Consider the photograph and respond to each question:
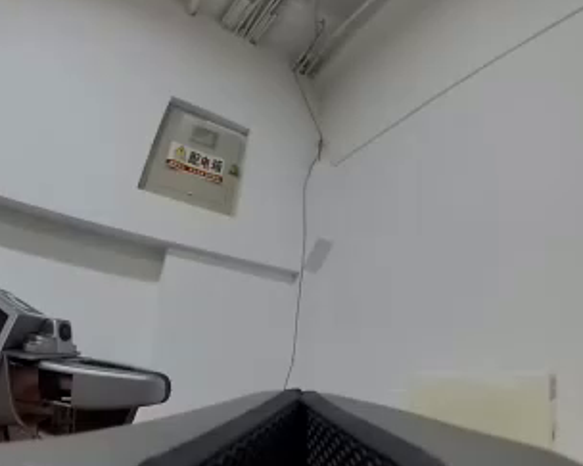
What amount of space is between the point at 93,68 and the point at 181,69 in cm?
45.4

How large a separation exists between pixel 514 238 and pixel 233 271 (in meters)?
1.08

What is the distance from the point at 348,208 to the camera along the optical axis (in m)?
1.41

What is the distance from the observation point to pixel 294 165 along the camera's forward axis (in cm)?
161.1

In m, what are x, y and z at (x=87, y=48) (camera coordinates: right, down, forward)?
(-1.019, -0.917, 1.145)

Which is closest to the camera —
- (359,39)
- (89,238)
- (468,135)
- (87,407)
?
(87,407)

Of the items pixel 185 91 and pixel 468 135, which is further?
pixel 185 91

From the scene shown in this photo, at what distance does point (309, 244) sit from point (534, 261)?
976mm

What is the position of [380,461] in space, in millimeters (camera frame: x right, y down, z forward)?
(24, 64, 66)

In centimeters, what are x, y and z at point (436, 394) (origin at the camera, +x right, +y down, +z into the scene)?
(23.0, 25.7, 39.6)

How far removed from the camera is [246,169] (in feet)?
4.71

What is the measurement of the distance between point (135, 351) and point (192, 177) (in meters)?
0.79

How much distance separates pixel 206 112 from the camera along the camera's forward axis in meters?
1.42

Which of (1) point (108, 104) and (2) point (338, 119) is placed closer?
(1) point (108, 104)

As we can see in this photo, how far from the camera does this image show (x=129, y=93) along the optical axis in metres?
1.21

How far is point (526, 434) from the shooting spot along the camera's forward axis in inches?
10.54

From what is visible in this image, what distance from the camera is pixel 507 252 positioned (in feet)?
2.43

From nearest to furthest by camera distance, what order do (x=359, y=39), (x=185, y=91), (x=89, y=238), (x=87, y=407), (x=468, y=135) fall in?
(x=87, y=407) → (x=468, y=135) → (x=89, y=238) → (x=185, y=91) → (x=359, y=39)

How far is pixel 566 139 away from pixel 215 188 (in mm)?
1363

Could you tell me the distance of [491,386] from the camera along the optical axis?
0.33m

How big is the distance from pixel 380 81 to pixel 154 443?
1711 millimetres

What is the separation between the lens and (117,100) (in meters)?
1.17

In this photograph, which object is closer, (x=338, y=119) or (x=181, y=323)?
(x=181, y=323)
